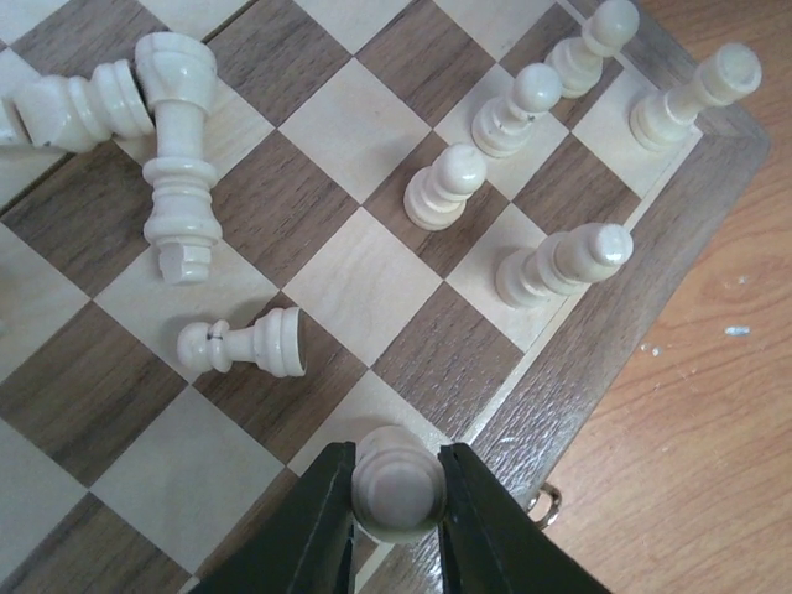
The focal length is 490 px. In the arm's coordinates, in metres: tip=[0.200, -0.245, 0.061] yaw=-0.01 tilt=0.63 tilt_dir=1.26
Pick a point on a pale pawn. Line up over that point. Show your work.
Pale pawn: pixel (438, 191)
Where the gripper would land: (398, 475)
Gap right in the image ≈ 0.011 m
Gap up in the image ≈ 0.062 m
Image right, in the arm's axes = (cos(yaw), sin(yaw)) = (cos(-0.01), sin(-0.01)) = (1.000, -0.010)
Image up, in the arm's axes = (-sin(yaw), cos(yaw)) = (0.010, 1.000)
Move = gap right * image right + gap up * image up = 0.011 * (1.000, -0.010) + 0.062 * (0.010, 1.000) = (0.012, 0.062) m
Goal = tip + move = (0.200, -0.245) + (0.012, 0.062) = (0.212, -0.183) m
Length of the move = sqrt(0.012^2 + 0.062^2) = 0.063 m
Already lined up (within 0.02 m)? 0.063 >= 0.02, so no
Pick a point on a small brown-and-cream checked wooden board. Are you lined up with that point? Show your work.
Small brown-and-cream checked wooden board: pixel (144, 467)
Where the gripper would land: (398, 475)
Gap right in the image ≈ -0.053 m
Gap up in the image ≈ -0.001 m
Image right, in the arm's axes = (cos(yaw), sin(yaw)) = (cos(-0.01), sin(-0.01)) = (1.000, -0.010)
Image up, in the arm's axes = (-sin(yaw), cos(yaw)) = (0.010, 1.000)
Move = gap right * image right + gap up * image up = -0.053 * (1.000, -0.010) + (-0.001) * (0.010, 1.000) = (-0.053, 0.000) m
Goal = tip + move = (0.200, -0.245) + (-0.053, 0.000) = (0.147, -0.245) m
Length of the move = sqrt((-0.053)^2 + 0.000^2) = 0.053 m
Lined up (within 0.02 m)? 0.053 >= 0.02, so no
